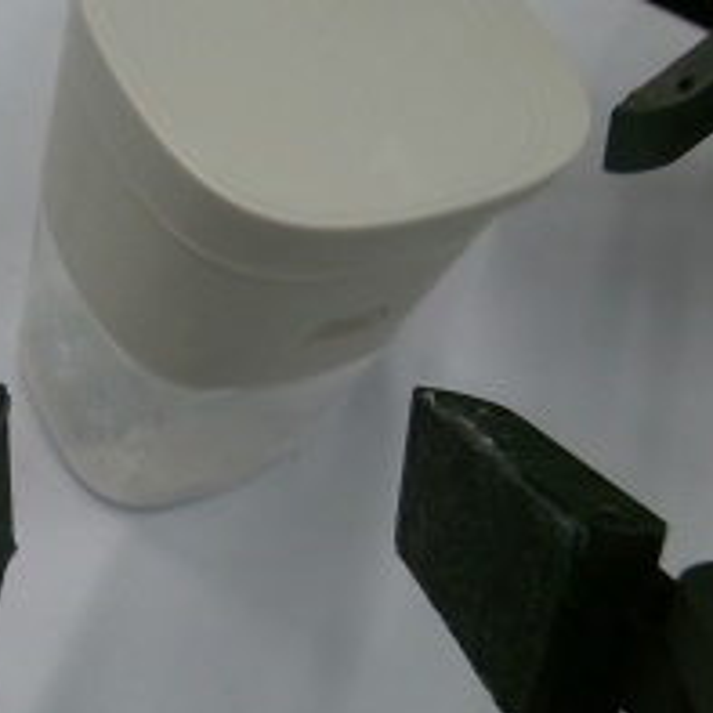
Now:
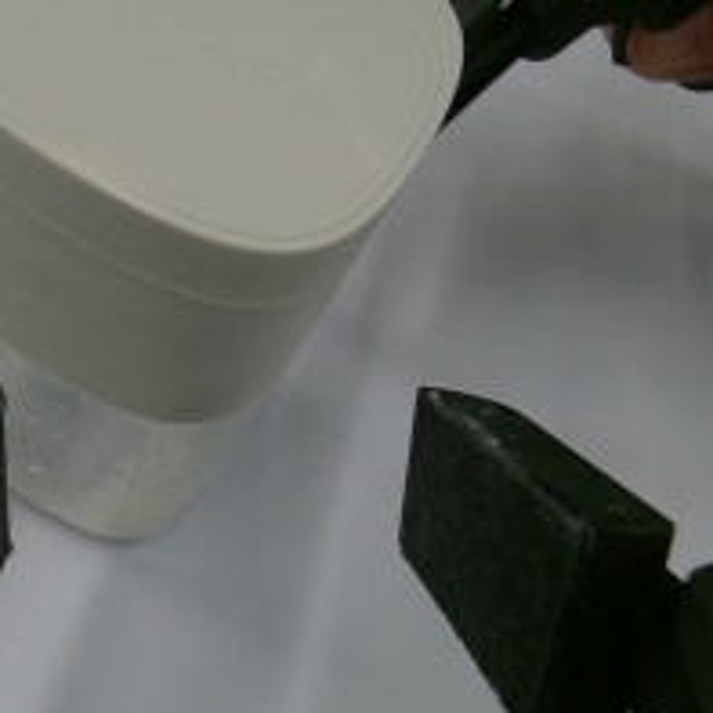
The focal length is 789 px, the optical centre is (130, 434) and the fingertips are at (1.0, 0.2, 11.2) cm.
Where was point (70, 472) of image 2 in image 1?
[102, 435]
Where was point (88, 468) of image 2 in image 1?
[119, 433]
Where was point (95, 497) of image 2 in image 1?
[124, 460]
